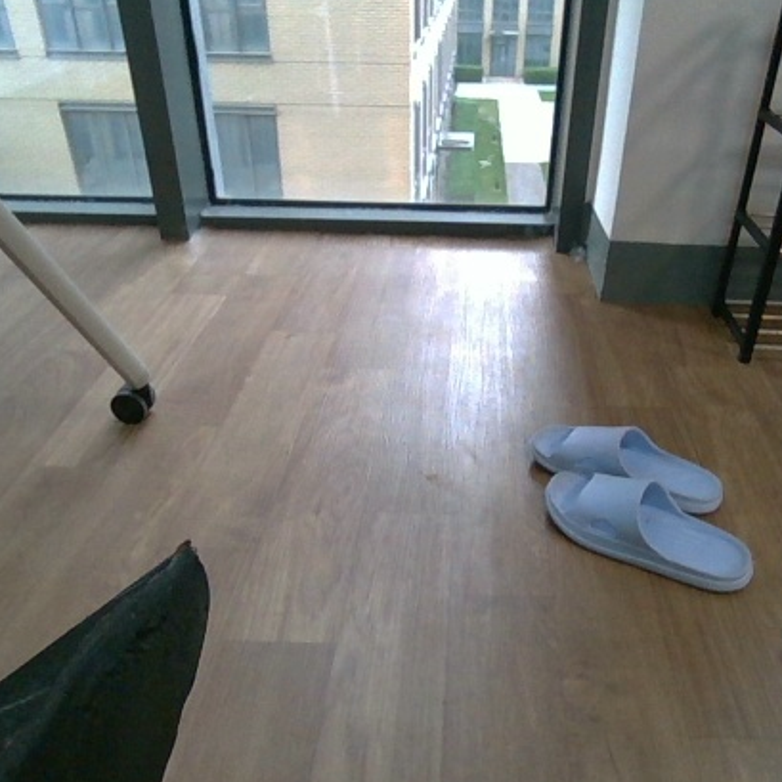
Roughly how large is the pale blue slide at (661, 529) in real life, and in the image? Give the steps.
Real size ≈ 22.9 cm
Edge pixels: (545, 489), (752, 561)
Apparent size = √((752 − 545)² + (561 − 489)²) = 219 px
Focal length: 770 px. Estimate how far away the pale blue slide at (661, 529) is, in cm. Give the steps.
Distance = focal length × real size / apparent size = 770 × 22.9 / 219 = 80.5 cm
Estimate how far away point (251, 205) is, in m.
1.77
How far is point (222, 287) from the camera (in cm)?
144.9
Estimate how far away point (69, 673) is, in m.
0.07
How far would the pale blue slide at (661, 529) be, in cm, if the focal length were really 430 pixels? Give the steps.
Distance = focal length × real size / apparent size = 430 × 22.9 / 219 = 45.0 cm
